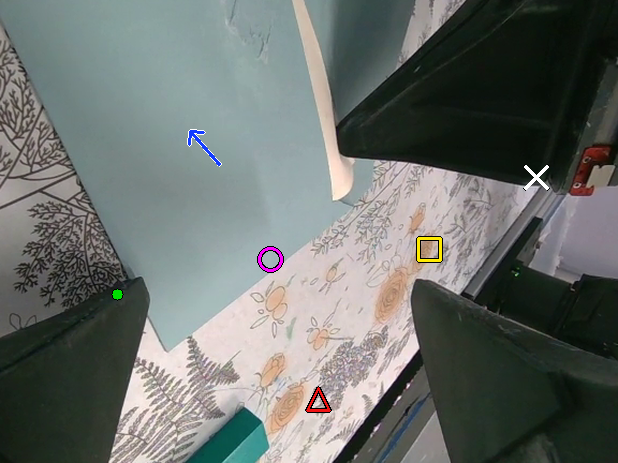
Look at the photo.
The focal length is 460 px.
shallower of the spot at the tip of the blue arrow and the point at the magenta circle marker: spot at the tip of the blue arrow
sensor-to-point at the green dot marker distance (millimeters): 123
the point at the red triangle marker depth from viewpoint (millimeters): 287
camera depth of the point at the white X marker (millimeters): 175
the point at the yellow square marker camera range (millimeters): 345
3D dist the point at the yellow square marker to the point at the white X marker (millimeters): 173
